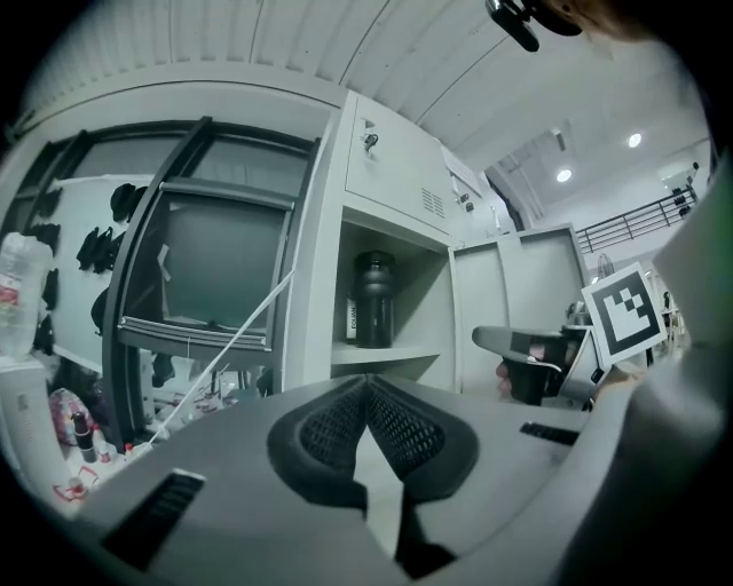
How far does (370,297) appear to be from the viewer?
1.047 feet

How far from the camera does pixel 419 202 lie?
13.46 inches

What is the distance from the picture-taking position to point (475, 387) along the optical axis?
281mm

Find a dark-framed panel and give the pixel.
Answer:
[195,274]

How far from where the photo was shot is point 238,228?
857mm

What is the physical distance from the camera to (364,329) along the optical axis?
0.316 m

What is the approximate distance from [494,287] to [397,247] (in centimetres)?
24.1

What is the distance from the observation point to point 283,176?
3.701 ft

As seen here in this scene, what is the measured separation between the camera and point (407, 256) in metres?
0.487

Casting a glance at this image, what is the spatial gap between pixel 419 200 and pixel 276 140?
1.564 meters

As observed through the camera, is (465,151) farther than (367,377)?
Yes

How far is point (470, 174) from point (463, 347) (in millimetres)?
695

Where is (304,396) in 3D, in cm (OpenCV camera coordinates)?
(-3.1, 5.3, 7.7)

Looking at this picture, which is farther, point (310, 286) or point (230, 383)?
point (230, 383)

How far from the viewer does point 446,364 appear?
342 millimetres

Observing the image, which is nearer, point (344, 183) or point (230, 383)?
point (344, 183)

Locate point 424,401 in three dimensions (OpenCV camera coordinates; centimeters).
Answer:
(2.7, 5.1, 7.1)

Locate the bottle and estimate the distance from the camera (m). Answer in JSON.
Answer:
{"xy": [372, 300], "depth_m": 0.319}

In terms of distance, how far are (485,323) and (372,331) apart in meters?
0.220
